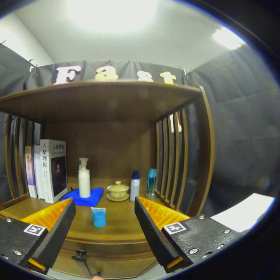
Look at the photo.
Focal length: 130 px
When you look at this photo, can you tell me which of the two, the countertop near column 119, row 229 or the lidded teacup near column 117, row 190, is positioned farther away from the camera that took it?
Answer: The lidded teacup.
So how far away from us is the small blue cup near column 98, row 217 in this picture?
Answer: Roughly 248 mm.
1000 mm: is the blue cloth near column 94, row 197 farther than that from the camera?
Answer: No.
